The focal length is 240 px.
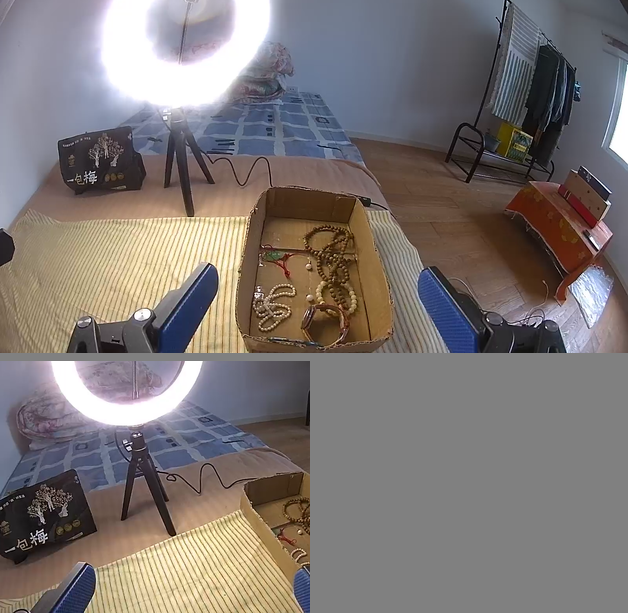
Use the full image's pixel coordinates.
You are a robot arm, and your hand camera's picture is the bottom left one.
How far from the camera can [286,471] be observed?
0.597 meters

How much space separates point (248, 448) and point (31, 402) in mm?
987

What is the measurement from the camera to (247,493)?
468 mm

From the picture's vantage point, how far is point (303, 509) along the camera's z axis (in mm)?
432

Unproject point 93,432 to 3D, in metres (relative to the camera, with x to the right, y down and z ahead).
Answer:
(-0.315, -0.276, 1.180)

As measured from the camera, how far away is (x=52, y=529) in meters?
0.458

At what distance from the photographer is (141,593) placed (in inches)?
14.17

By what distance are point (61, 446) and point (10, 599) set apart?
0.852 m

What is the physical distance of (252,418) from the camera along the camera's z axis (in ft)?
6.279

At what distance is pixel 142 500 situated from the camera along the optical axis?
594mm

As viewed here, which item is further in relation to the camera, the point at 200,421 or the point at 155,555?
the point at 200,421

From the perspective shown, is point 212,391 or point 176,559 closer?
point 176,559

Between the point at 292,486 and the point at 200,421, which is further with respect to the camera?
the point at 200,421

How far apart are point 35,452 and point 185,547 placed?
1009mm

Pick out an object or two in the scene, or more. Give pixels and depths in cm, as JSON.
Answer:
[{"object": "black tripod", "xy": [153, 487], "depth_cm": 45.8}, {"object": "black printed bag", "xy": [39, 517], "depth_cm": 44.6}]

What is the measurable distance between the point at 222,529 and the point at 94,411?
31.8 cm

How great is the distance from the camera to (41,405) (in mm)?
1031

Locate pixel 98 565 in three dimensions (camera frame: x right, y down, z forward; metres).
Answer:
(-0.110, 0.145, 0.428)
